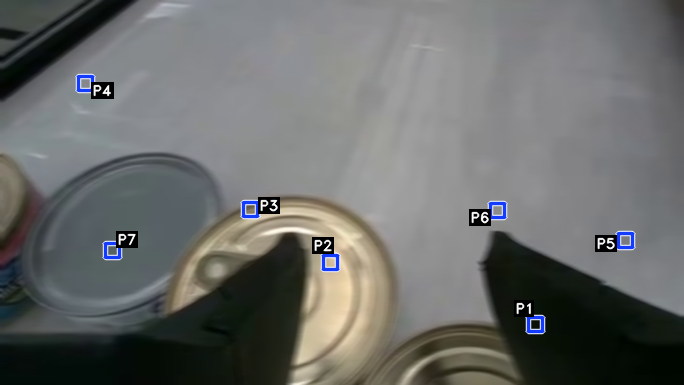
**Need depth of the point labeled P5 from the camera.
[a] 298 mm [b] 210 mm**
[b] 210 mm

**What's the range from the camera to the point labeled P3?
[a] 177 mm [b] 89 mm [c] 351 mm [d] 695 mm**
[a] 177 mm

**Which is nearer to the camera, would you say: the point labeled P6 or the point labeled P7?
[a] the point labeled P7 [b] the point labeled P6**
[a] the point labeled P7

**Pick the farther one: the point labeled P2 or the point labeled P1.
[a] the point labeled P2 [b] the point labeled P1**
[a] the point labeled P2

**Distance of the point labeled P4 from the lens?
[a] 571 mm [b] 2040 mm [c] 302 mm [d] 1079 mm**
[c] 302 mm

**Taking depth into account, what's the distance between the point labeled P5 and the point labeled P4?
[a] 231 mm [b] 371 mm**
[b] 371 mm

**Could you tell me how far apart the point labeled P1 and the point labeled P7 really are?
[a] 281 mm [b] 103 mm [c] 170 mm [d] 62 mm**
[c] 170 mm

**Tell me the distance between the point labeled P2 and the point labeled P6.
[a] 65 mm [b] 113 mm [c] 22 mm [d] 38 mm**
[b] 113 mm

